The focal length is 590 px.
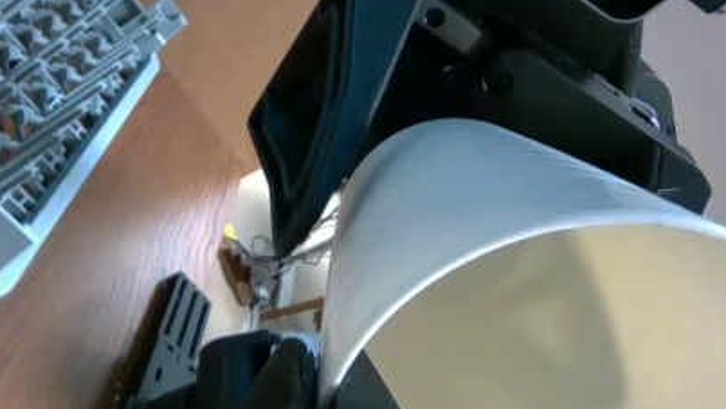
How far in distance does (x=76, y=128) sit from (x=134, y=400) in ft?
0.953

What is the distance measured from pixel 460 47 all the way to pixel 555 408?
0.099m

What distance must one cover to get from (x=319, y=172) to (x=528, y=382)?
2.59 inches

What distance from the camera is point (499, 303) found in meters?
0.139

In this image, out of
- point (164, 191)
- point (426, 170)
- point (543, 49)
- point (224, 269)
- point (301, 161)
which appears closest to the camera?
point (426, 170)

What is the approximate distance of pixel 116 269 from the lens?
600mm

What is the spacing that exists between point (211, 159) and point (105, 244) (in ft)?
1.072

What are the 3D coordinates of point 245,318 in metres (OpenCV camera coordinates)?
(-0.161, 0.153, 0.797)

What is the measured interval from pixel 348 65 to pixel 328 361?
0.070 metres

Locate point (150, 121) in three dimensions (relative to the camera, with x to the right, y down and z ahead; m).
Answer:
(-0.296, -0.115, 0.787)

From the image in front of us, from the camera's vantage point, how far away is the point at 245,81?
0.911 meters

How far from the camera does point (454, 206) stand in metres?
0.085

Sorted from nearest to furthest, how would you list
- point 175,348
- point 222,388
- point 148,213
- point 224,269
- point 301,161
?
point 301,161, point 222,388, point 175,348, point 148,213, point 224,269

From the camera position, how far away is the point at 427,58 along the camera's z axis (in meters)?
0.177

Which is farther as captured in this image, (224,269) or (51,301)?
(224,269)

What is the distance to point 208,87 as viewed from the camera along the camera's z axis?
0.913 m

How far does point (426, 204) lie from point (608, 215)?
2.7cm

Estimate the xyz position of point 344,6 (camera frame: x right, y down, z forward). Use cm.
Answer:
(-0.4, -4.7, 13.5)

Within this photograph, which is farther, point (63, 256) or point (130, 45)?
point (130, 45)

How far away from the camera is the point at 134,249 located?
63.8 centimetres

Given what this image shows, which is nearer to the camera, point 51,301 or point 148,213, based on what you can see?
point 51,301

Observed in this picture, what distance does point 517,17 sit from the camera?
0.577ft

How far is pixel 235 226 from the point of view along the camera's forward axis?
881 millimetres
